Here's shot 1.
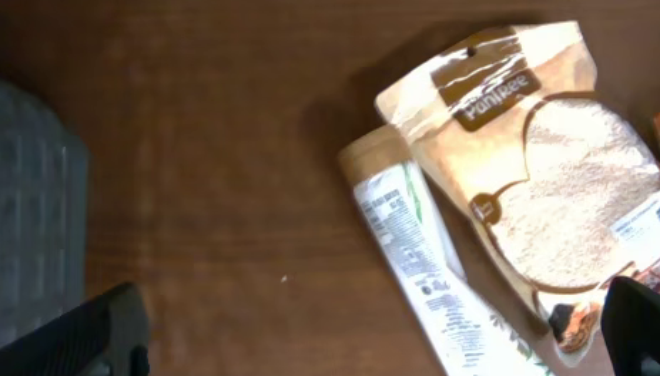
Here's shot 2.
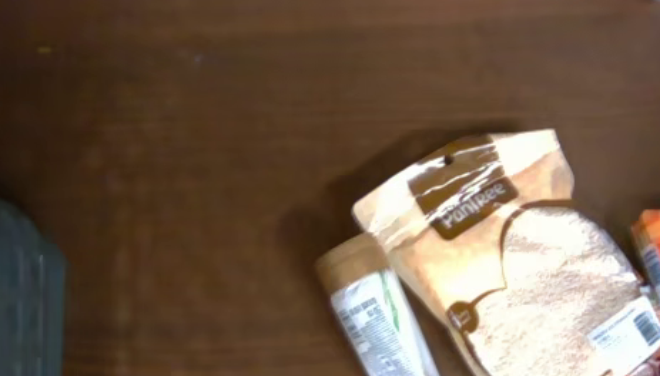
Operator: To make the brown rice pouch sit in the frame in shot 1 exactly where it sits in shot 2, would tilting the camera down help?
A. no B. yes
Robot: A.
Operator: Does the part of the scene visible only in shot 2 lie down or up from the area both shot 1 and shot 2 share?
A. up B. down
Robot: A.
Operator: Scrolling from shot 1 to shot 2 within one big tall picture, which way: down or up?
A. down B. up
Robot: B.
